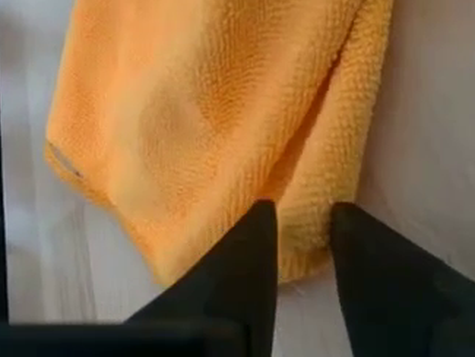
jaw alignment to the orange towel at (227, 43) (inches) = left 0.8 and up 1.4
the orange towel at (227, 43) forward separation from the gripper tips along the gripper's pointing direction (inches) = 1.5
